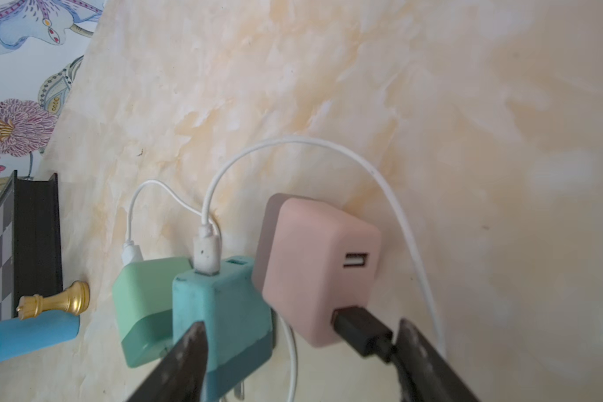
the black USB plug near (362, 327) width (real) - 0.4 inches.
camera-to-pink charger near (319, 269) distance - 3.8 inches.
